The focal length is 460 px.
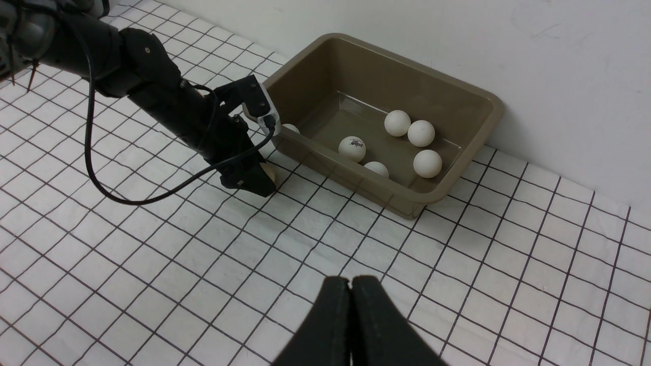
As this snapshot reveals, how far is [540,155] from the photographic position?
0.676 metres

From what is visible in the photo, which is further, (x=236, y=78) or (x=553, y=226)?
(x=236, y=78)

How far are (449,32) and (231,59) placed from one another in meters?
0.427

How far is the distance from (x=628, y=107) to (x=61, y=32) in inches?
23.84

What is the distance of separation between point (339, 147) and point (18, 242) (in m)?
0.451

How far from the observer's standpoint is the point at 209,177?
26.72 inches

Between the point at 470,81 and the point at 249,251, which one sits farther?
the point at 470,81

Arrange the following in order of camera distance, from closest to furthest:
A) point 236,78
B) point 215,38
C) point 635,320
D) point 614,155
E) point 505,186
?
point 635,320 → point 614,155 → point 505,186 → point 236,78 → point 215,38

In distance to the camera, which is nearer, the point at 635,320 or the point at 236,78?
the point at 635,320

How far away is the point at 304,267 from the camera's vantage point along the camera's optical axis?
58.1 centimetres

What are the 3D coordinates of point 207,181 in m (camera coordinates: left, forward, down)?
(0.187, 0.674, -0.014)

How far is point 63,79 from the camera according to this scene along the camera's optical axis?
83.1cm

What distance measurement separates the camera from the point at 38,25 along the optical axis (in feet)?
1.248

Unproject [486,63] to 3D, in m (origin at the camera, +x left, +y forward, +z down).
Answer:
(-0.205, 0.628, -0.173)

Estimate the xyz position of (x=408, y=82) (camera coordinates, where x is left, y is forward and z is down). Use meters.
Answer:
(-0.111, 0.701, -0.165)

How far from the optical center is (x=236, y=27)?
901 millimetres

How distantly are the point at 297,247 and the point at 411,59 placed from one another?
0.332 m

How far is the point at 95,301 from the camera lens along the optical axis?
0.553 meters

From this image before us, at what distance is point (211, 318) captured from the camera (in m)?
0.538

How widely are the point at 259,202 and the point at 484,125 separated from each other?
322 millimetres

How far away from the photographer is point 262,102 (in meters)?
0.544

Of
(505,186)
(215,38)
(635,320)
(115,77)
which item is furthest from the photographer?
(215,38)

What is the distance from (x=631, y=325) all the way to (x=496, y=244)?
0.171 meters
